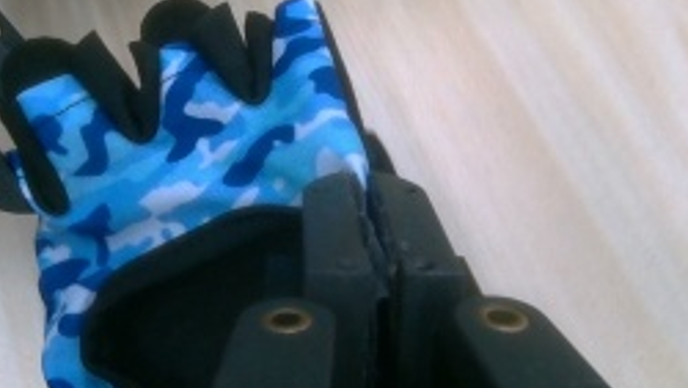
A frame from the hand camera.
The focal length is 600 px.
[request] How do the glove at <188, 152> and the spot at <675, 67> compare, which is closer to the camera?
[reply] the glove at <188, 152>
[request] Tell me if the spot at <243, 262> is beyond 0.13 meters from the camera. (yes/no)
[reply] no
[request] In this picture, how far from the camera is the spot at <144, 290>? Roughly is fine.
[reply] ~10 centimeters
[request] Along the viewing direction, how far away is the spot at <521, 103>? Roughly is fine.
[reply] ~20 centimeters
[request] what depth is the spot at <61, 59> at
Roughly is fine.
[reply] ~10 centimeters
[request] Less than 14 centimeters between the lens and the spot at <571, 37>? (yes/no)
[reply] no
